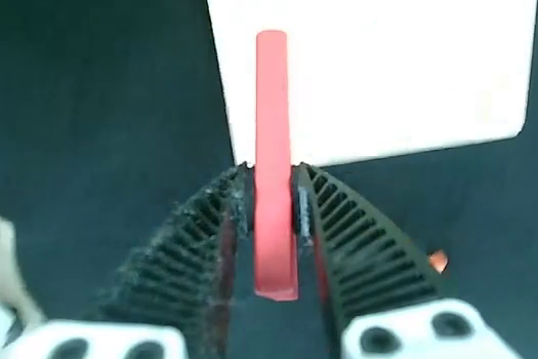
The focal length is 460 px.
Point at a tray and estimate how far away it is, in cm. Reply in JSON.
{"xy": [415, 20], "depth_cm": 18.5}
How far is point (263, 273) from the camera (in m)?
0.122
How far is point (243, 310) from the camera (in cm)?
23.4
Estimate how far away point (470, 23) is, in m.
0.189
